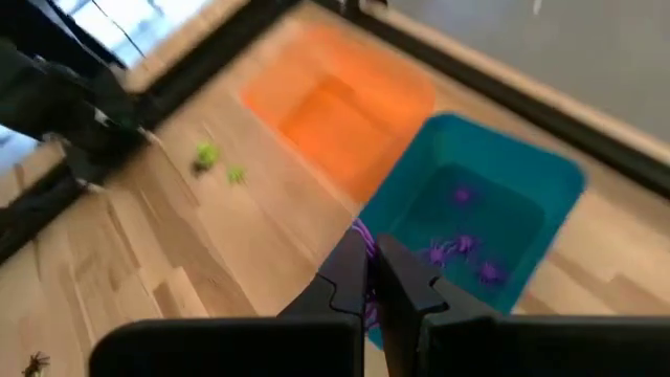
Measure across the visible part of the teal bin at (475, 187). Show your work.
True size ≈ 14.1 cm
Opposite edges: (402, 155), (548, 244)
Apparent size = √((548 − 402)² + (244 − 155)²) = 171 px
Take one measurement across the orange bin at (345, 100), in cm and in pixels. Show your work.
True size ≈ 16.4 cm
Opposite edges: (300, 151), (384, 51)
Apparent size = √((384 − 300)² + (151 − 51)²) = 131 px
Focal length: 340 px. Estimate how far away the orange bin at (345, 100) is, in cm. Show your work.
Distance from the camera = focal length × true size ÷ apparent size = 340 × 16.4 ÷ 131 = 42.6 cm
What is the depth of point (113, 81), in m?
0.537
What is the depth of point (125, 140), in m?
0.480
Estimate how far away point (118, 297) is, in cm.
39.1
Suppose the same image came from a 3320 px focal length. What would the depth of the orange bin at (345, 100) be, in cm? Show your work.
Distance from the camera = focal length × true size ÷ apparent size = 3320 × 16.4 ÷ 131 = 415.6 cm
